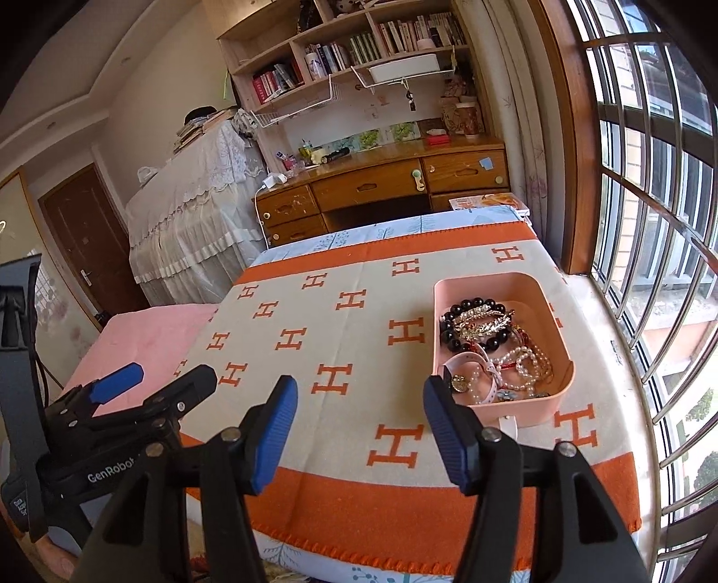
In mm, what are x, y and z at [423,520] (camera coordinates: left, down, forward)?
(-52, 172, 170)

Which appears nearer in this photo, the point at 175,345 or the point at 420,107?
the point at 175,345

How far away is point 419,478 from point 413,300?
243 millimetres

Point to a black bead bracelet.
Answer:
(450, 332)

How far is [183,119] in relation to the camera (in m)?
1.37

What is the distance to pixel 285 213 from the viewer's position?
1233 millimetres

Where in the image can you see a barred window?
(650,224)

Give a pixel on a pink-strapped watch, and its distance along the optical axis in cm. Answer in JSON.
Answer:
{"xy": [466, 381], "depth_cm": 25.3}

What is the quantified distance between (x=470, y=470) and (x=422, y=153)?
108.2 cm

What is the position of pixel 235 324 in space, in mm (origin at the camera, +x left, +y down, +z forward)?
(236, 30, 485)

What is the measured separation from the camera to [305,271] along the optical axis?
1.813 feet

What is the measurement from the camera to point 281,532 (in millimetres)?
186

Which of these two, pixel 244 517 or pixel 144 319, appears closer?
pixel 244 517

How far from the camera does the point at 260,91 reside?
1124 mm

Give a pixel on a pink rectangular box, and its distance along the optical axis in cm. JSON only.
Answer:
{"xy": [529, 315], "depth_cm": 28.6}

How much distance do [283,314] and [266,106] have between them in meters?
1.32

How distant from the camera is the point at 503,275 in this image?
0.30 m

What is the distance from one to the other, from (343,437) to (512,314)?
0.741 feet

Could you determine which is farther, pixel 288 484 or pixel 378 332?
pixel 378 332

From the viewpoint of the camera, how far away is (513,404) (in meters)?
0.18

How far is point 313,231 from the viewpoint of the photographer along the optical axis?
4.185 ft
